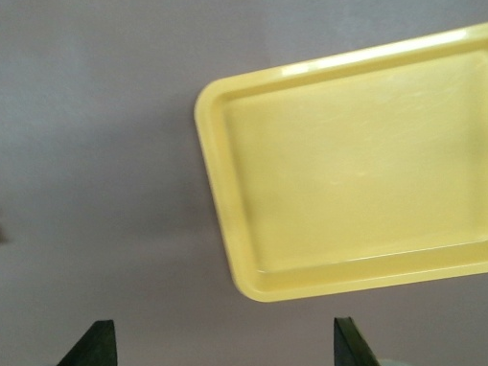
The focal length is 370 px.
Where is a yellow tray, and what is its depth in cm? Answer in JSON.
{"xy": [372, 167], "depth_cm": 41.6}
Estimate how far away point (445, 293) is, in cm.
45.5
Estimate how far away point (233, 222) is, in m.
0.426
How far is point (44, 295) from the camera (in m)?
0.508
